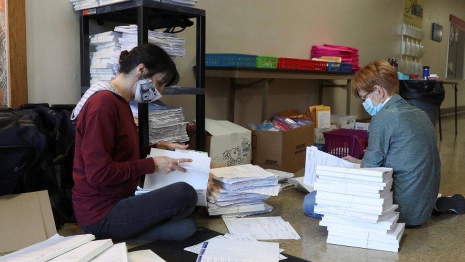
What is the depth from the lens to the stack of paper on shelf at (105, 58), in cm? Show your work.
Edge pixels: (105, 31), (104, 81)
Real size across the view ≈ 30.2 cm
Size in the image = √((105 − 104)² + (81 − 31)²) = 50 px
Focal length ≈ 450 px
Depth = focal length × real size / size in the image = 450 × 30.2 / 50 = 271.8 cm
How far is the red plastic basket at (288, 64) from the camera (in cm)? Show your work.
Edge pixels: (277, 64), (299, 66)
Real size across the view ≈ 20.1 cm
Size in the image = √((299 − 277)² + (66 − 64)²) = 22 px
Depth = focal length × real size / size in the image = 450 × 20.1 / 22 = 411.1 cm
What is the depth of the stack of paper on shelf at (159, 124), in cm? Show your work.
Edge pixels: (135, 122), (186, 122)
Real size across the view ≈ 31.8 cm
Size in the image = 186 − 135 = 51 px
Depth = focal length × real size / size in the image = 450 × 31.8 / 51 = 280.6 cm
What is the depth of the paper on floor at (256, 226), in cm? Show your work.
Edge pixels: (227, 229), (293, 228)
Real size across the view ≈ 33.9 cm
Size in the image = √((293 − 227)² + (229 − 228)²) = 66 px
Depth = focal length × real size / size in the image = 450 × 33.9 / 66 = 231.1 cm
